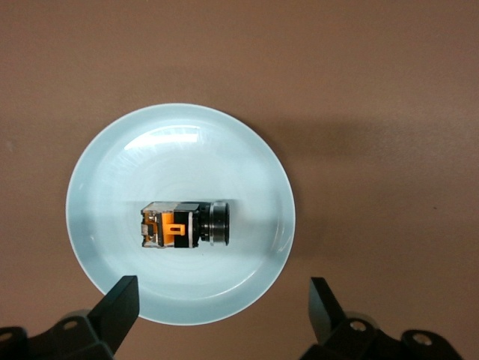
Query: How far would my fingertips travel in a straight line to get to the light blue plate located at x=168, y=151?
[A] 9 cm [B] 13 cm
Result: B
